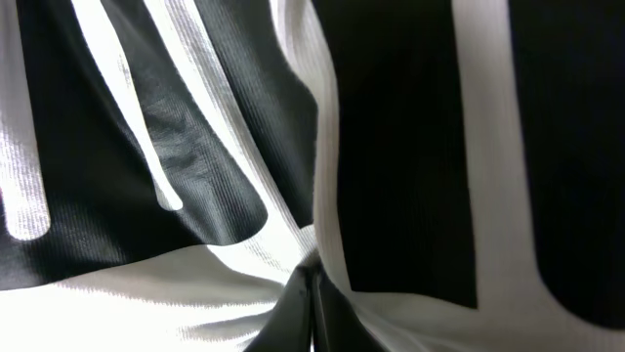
The camera depth at the T-shirt at [322, 176] is 11.2 cm.
The range from the camera to the spot at [68, 143] is 12.1 cm.
From the viewpoint of this photo, the spot at [512, 135] is 10.3 cm away.
The estimated depth of the spot at [300, 221] from the camera is 11.7 cm.
The T-shirt at [322, 176] and the spot at [68, 143] sit about 9.9 cm from each other.
The spot at [35, 235] lies at roughly 12.8 cm from the camera.
In this image, the depth of the spot at [87, 51] is roughly 11.3 cm.
